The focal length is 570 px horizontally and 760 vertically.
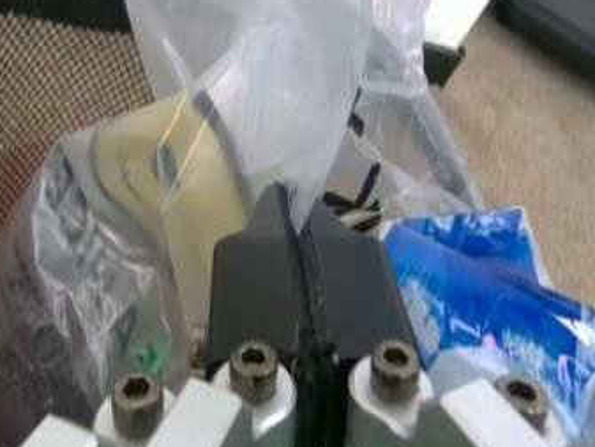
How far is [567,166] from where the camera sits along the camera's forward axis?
90.3cm

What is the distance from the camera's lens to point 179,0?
0.567 ft

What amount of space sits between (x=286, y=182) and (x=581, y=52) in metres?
1.007

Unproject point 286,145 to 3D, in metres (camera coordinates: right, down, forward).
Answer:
(-0.003, -0.016, 0.158)

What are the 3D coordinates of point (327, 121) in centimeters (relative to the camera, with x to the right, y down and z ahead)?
(0.8, -2.1, 15.8)

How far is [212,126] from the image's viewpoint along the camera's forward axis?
0.523 ft

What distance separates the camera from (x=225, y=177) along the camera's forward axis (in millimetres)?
158

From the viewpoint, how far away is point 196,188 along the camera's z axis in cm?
15.6

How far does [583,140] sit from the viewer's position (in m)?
0.970

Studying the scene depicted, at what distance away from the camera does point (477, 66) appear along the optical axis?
0.906 metres

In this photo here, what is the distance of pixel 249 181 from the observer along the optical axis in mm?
158

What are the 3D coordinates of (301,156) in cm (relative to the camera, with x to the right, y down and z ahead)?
(0.1, -1.4, 15.8)

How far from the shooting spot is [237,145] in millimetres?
159
